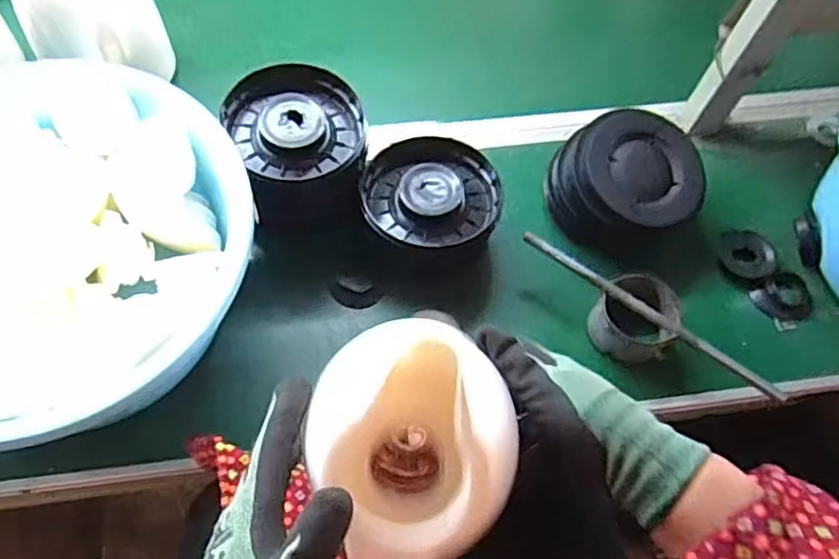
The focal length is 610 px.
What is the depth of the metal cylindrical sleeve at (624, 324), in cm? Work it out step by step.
Edge pixels: (587, 318), (680, 318)
Physical span ≈ 9.6 cm
Apparent span = 680 - 587 = 93 px
Distance from the camera = focal length * physical span / apparent span = 610 * 9.6 / 93 = 63.0 cm
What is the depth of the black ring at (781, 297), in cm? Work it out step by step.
Edge pixels: (748, 296), (812, 296)
Physical span ≈ 7.1 cm
Apparent span = 812 - 748 = 64 px
Distance from the camera = focal length * physical span / apparent span = 610 * 7.1 / 64 = 67.7 cm
